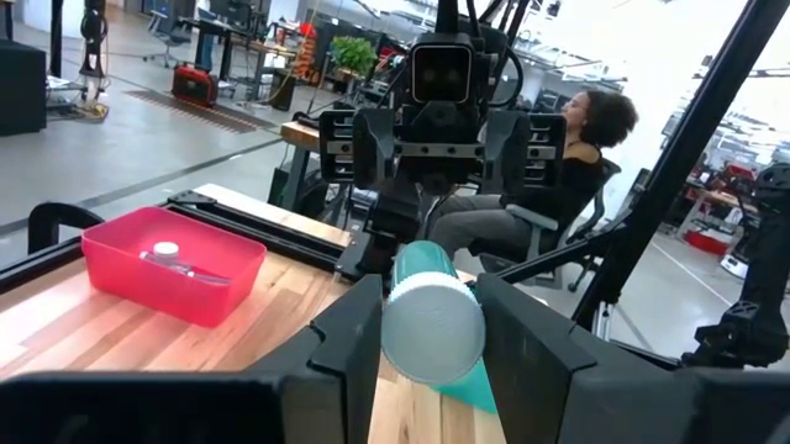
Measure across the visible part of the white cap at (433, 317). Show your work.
Real span ~ 2.7 cm
Edges: (433, 271), (433, 384)
Span in the image = 384 - 271 = 113 px
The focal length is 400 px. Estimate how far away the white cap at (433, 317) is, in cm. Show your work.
Depth = focal length * real span / span in the image = 400 * 2.7 / 113 = 9.6 cm
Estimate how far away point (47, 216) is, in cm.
53.2
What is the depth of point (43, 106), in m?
2.921
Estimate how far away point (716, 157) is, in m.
4.387
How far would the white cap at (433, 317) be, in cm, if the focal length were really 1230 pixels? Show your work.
Depth = focal length * real span / span in the image = 1230 * 2.7 / 113 = 29.4 cm
